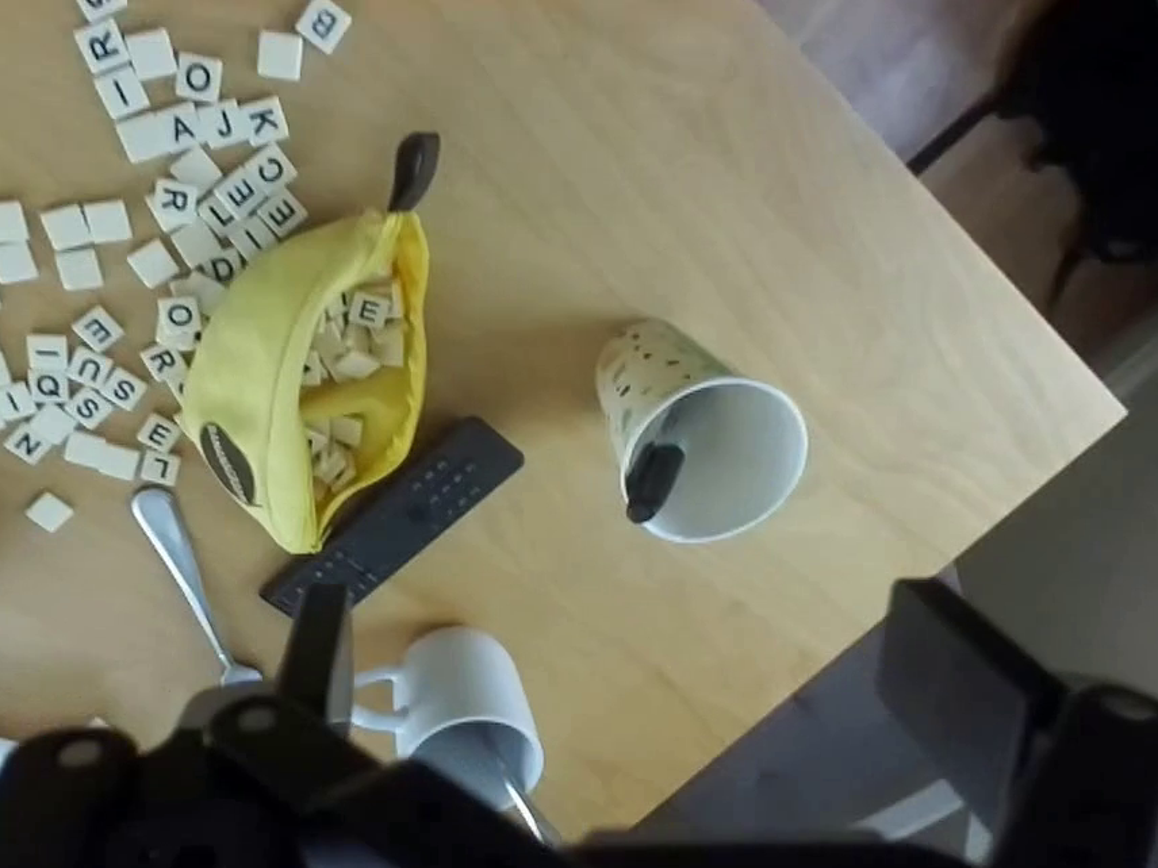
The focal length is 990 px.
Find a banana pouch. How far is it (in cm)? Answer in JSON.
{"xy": [246, 414], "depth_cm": 49.4}
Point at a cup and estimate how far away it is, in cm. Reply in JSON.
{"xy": [751, 414], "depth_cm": 47.6}
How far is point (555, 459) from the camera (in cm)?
57.6
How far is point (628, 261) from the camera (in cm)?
52.0
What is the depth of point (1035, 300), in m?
1.502
